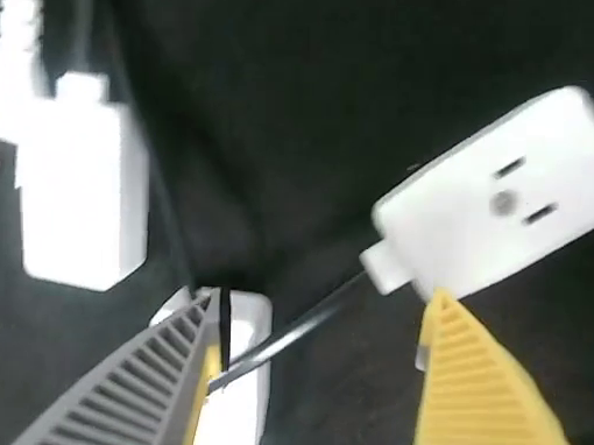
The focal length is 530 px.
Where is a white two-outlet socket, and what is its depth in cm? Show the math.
Pixel: (541, 177)
Endpoints: (458, 146), (526, 266)
Size in pixels = sqrt((526 - 458)**2 + (266 - 146)**2) = 138 px
Actual size ~ 3.1 cm
Depth = focal length * actual size / size in pixels = 530 * 3.1 / 138 = 11.9 cm
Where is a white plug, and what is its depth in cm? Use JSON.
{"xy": [13, 82], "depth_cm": 15.1}
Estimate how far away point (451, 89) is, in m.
0.14
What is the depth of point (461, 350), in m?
0.10
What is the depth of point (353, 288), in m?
0.15
